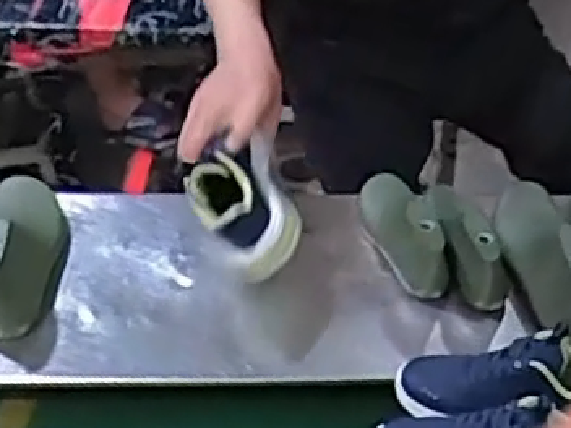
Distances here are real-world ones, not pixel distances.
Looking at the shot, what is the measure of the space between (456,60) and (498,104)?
0.269ft

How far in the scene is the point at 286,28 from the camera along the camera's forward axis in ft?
4.341

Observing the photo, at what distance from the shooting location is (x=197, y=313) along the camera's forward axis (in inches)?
36.21

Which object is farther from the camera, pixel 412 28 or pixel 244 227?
pixel 412 28

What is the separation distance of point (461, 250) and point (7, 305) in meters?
0.427

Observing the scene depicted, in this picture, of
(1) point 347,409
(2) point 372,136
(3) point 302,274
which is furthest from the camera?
(2) point 372,136

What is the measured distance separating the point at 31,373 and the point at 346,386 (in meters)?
0.280

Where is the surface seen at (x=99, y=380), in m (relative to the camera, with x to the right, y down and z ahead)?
(-0.164, 0.149, 0.858)

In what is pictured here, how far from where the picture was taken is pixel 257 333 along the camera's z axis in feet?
2.959

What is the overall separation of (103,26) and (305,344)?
62.8cm

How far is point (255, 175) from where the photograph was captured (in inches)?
36.72

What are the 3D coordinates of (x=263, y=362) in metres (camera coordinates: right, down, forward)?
(-0.020, 0.137, 0.868)

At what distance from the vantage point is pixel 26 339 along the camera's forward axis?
35.40 inches

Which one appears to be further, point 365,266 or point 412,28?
point 412,28

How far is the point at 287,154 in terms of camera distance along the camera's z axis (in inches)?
70.85

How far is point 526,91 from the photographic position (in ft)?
4.117

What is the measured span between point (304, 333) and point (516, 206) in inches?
10.20

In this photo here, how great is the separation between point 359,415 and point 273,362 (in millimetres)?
94

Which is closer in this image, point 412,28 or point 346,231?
point 346,231

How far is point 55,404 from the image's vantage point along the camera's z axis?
88.6cm

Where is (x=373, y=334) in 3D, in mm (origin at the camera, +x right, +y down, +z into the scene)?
(83, 114, 879)

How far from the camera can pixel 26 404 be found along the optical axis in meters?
0.883

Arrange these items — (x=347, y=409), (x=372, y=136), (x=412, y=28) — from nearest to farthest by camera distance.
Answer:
(x=347, y=409), (x=412, y=28), (x=372, y=136)
